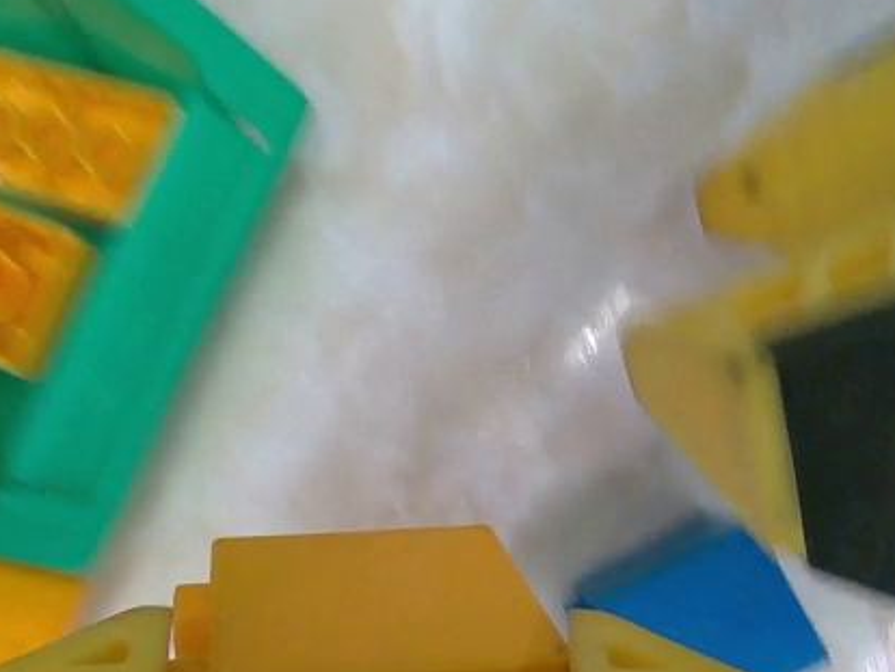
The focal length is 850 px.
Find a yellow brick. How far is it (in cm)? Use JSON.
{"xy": [68, 139], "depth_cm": 20.6}
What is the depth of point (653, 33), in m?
0.224
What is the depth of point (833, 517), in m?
0.107
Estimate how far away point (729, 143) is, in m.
0.219
